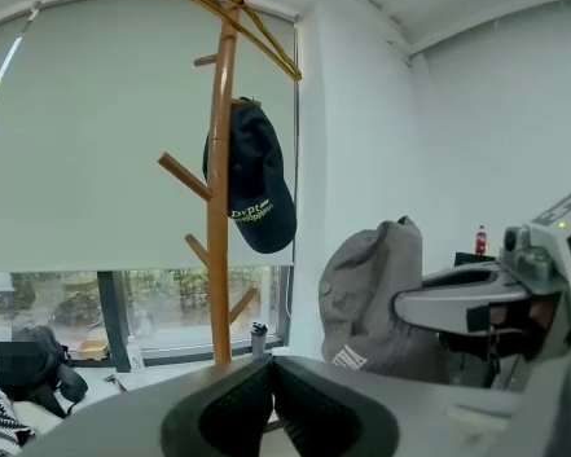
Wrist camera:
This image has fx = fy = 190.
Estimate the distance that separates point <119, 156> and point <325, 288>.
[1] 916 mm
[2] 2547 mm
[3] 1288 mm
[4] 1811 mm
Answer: 1
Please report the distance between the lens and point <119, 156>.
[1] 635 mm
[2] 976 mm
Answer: 1
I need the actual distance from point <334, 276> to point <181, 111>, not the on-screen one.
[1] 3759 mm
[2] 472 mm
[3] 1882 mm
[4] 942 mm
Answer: 4
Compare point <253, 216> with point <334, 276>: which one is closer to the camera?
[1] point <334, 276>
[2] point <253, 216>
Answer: 1
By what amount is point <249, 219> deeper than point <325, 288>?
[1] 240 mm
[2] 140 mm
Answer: 2
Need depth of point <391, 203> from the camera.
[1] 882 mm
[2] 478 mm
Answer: 1
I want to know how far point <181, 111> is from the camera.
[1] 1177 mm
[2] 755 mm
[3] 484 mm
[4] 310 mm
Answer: 2
